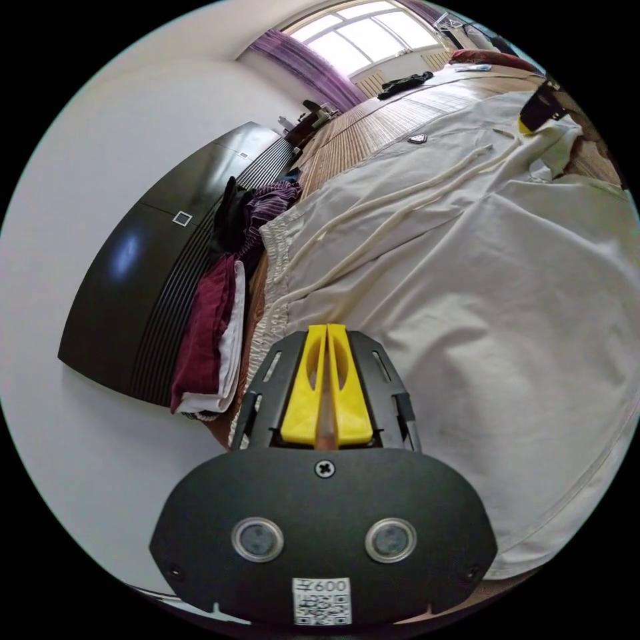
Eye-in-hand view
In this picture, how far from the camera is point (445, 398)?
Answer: 14.5 centimetres
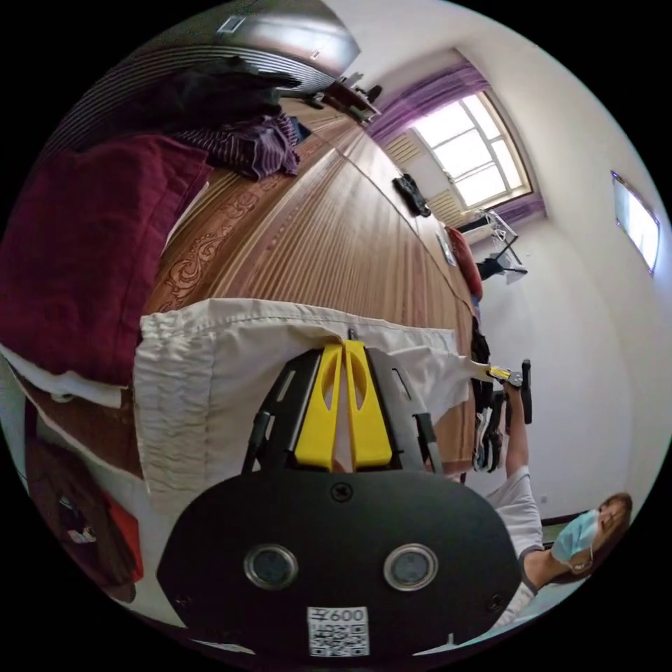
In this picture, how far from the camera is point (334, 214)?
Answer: 62.7 centimetres
